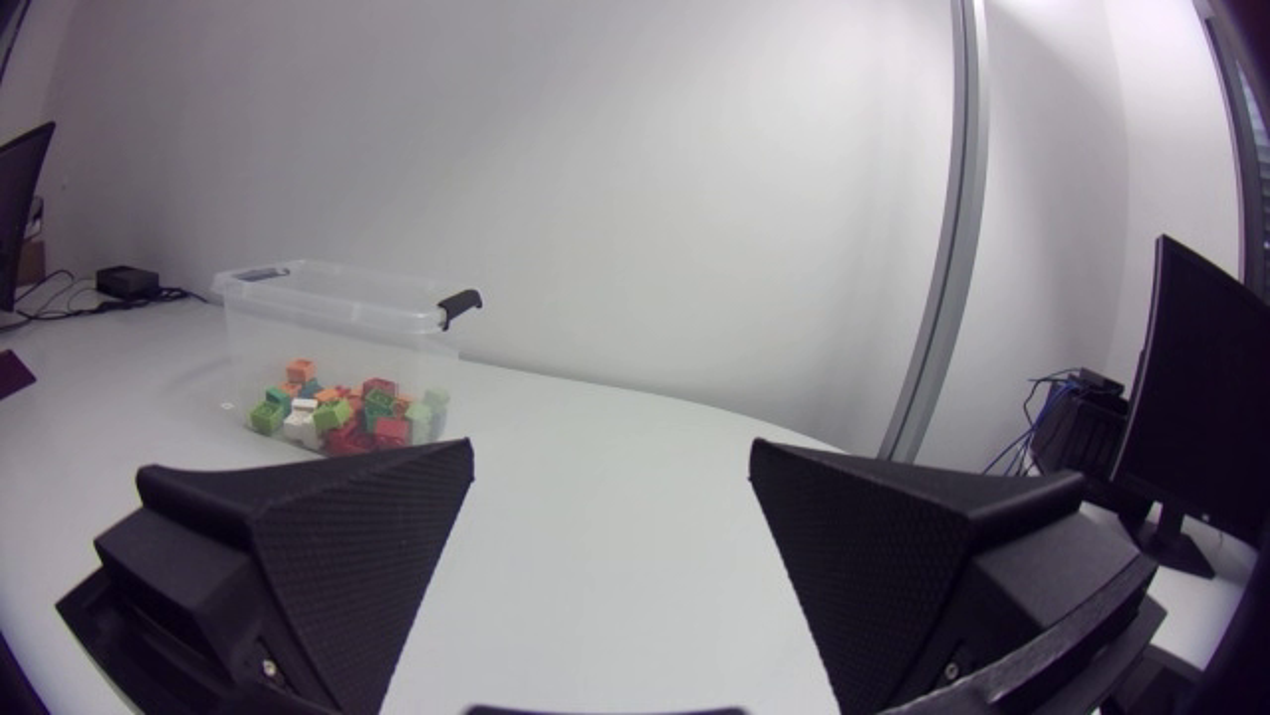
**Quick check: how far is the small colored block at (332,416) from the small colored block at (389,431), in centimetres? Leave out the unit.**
6.8

